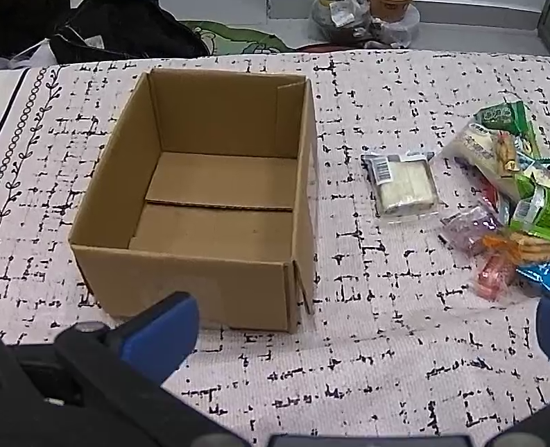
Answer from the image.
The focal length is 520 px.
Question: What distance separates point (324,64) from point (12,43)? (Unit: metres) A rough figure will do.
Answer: 1.15 metres.

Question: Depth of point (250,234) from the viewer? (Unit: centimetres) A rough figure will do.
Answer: 45 centimetres.

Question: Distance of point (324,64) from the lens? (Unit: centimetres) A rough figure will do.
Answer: 60 centimetres.

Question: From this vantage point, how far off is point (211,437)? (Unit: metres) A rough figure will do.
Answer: 0.07 metres.

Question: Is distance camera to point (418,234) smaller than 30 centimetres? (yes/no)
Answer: No.

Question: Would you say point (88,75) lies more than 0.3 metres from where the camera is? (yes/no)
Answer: Yes.

